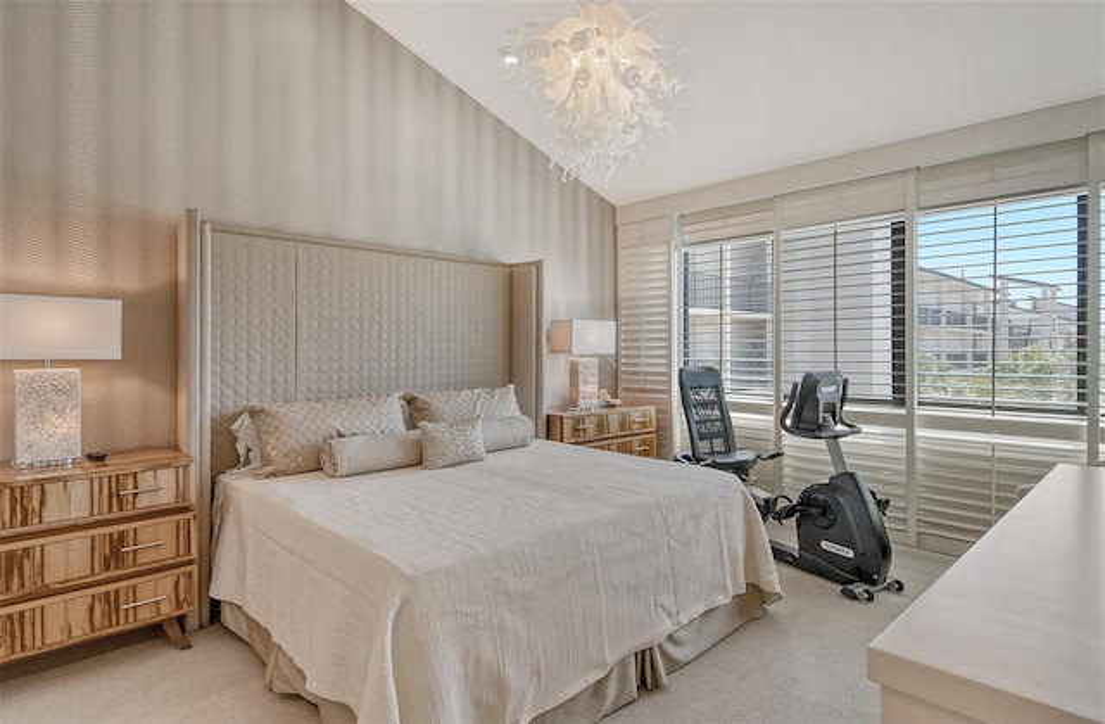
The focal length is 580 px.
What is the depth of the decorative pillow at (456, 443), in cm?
321.3
